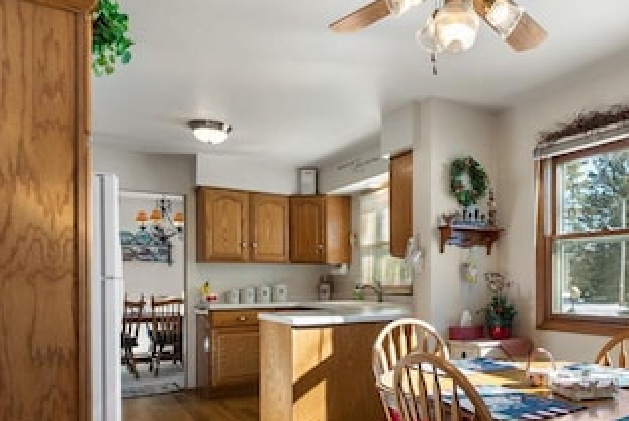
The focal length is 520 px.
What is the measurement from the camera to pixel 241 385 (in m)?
5.29

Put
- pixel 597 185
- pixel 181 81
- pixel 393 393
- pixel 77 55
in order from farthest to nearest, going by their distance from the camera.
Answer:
pixel 181 81
pixel 597 185
pixel 77 55
pixel 393 393

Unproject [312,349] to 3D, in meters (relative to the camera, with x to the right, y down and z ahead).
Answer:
(0.01, 0.86, 3.16)

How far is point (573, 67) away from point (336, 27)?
169cm

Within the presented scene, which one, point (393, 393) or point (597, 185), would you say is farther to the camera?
point (597, 185)

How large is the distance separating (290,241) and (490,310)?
2.88m

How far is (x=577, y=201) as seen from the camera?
319 centimetres

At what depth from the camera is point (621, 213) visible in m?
2.85

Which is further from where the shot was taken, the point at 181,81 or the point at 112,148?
the point at 112,148

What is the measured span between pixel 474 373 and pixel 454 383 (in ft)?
2.45

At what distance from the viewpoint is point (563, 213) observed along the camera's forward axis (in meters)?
3.28

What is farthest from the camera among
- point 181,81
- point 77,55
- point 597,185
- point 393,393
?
point 181,81

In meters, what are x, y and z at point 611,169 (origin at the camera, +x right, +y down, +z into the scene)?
(1.85, -0.27, 2.98)

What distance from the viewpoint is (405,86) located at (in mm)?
3526

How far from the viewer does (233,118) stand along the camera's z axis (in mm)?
4501

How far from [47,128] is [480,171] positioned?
8.71 ft

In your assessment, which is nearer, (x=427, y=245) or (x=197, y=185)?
(x=427, y=245)

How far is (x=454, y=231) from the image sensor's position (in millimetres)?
3485

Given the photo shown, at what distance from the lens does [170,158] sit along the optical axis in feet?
19.3

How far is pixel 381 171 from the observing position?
15.8ft

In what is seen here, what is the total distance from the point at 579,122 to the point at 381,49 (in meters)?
1.29

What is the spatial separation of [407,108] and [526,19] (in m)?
2.02

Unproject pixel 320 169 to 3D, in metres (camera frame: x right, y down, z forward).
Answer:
(0.14, -0.43, 6.06)
